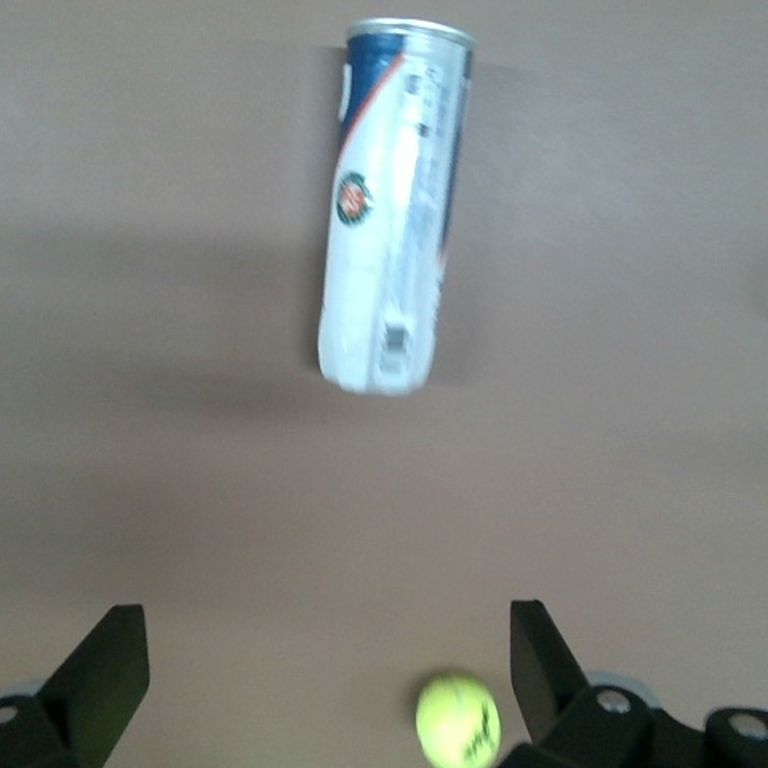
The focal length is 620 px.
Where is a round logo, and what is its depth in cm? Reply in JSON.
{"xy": [354, 204], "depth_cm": 35.8}
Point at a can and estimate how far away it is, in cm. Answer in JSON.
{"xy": [407, 64], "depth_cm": 33.2}
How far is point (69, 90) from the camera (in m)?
0.402
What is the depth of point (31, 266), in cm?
43.6
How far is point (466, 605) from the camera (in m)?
0.507
